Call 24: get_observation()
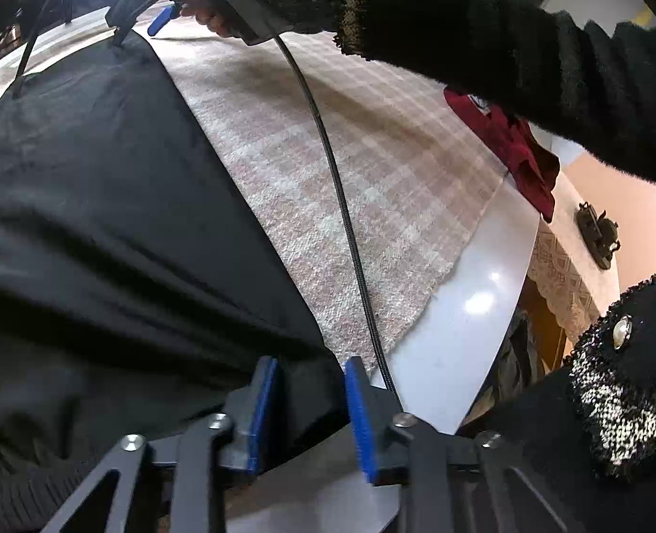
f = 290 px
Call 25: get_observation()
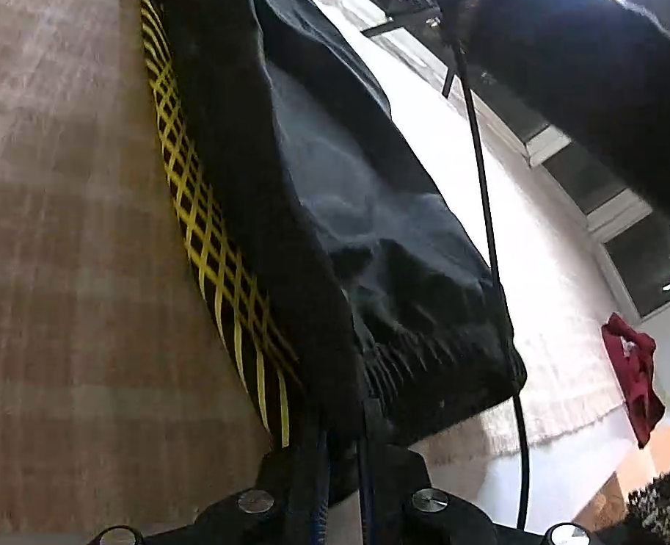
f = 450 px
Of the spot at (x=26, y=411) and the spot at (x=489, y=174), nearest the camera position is the spot at (x=26, y=411).
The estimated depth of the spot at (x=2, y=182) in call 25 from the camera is 0.124 m.
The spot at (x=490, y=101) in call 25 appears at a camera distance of 1.001 m.
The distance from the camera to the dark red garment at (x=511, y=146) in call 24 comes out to 0.314 m.
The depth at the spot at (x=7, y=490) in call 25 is 0.083 m.
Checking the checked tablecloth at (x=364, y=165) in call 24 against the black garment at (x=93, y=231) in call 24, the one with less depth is the black garment.
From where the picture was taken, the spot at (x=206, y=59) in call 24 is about 0.237 m away.
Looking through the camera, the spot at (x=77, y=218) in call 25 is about 0.141 m away.
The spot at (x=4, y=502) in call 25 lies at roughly 0.081 m from the camera.
